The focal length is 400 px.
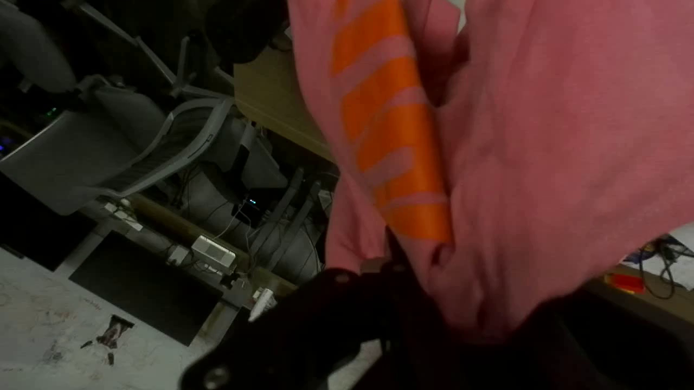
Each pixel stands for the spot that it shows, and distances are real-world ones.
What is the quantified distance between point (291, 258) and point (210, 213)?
756mm

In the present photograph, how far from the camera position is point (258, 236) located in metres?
2.893

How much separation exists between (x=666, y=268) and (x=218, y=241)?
217.3 cm

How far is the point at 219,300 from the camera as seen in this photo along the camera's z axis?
269.2 cm

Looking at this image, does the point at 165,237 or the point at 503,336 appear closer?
the point at 503,336

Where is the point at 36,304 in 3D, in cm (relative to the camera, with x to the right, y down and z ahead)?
(-192.3, 66.5, 245.6)

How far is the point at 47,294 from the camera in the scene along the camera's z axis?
248.2cm

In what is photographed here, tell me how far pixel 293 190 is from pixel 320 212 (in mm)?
271

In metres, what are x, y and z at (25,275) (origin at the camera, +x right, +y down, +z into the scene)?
(-2.002, 0.490, 2.471)

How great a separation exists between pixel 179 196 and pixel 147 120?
116.1 centimetres

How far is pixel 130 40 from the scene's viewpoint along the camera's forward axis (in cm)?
227.6

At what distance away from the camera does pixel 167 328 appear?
2509 millimetres

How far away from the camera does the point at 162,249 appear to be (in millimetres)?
2792

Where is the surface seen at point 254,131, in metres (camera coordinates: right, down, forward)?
(-0.411, -0.283, 1.737)

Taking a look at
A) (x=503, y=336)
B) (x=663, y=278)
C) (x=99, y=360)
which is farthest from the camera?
(x=99, y=360)

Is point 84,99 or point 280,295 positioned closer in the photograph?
point 84,99

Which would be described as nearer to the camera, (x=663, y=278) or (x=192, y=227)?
(x=663, y=278)

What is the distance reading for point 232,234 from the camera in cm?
293.2

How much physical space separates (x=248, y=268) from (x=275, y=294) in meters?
0.259

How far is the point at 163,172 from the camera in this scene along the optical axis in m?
1.649

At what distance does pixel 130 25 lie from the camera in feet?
7.744

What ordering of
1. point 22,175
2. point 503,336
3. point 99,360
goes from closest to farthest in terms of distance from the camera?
point 503,336, point 22,175, point 99,360

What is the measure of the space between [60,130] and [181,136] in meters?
0.773
